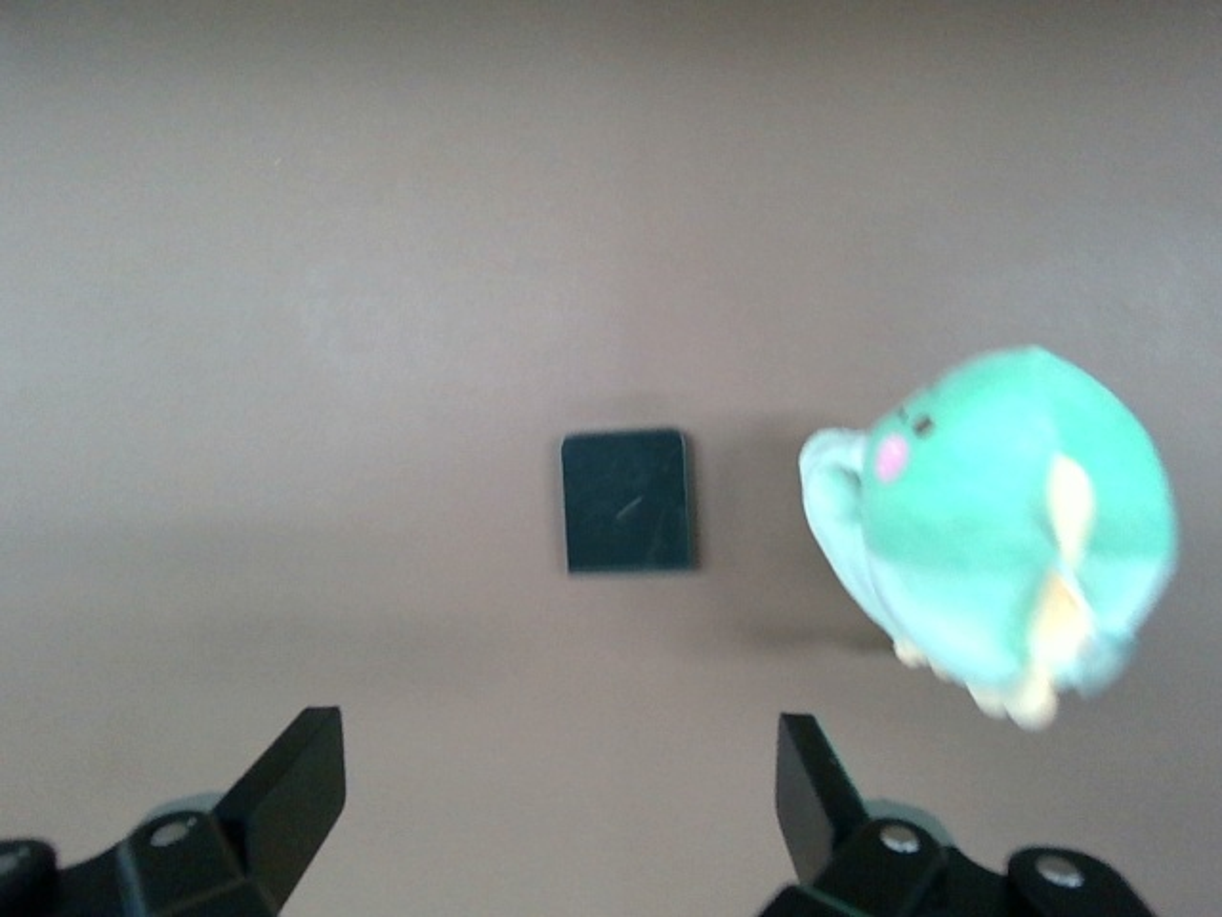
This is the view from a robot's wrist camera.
<question>How wide should I open the fingers to get around the small black phone (centimeters)?</question>
<answer>7.5cm</answer>
<question>Tell me which of the green plush toy and the small black phone sits nearer to the lens.</question>
<answer>The green plush toy</answer>
